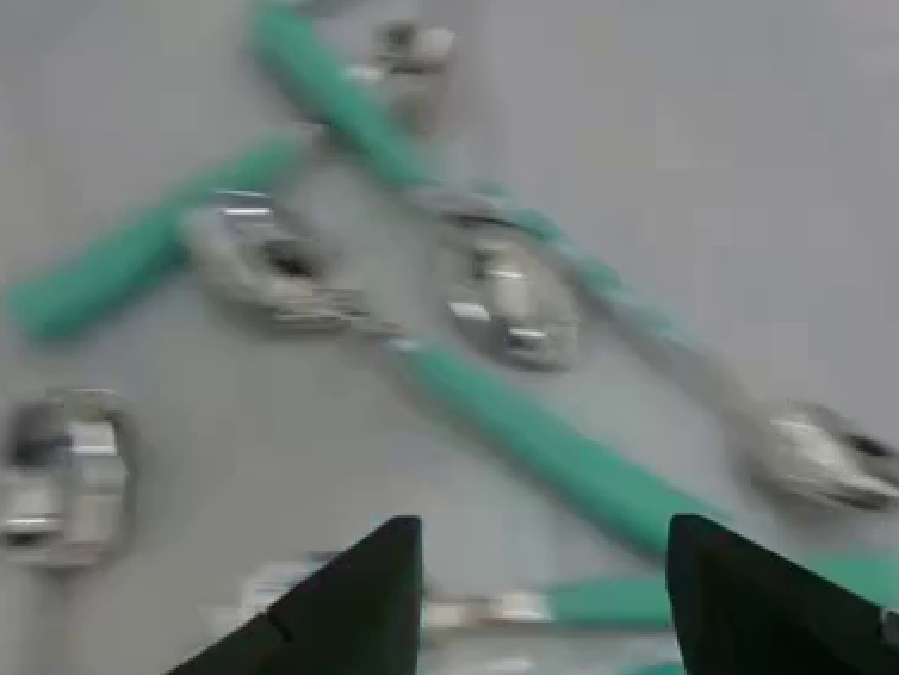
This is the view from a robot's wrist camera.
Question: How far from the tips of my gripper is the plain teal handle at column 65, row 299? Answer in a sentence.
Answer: From the fingertips, the distance to the plain teal handle at column 65, row 299 comes to 194 millimeters.

